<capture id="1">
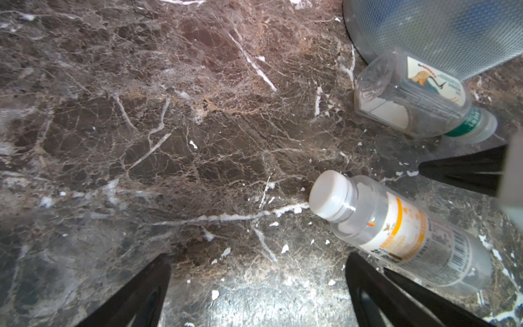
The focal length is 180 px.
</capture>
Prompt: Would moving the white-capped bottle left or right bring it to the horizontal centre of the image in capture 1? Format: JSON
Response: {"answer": "left"}

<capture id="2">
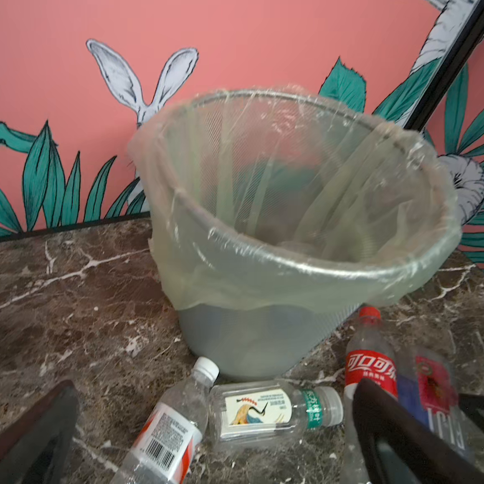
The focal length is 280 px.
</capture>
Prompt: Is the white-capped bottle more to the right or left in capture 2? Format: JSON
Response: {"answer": "left"}

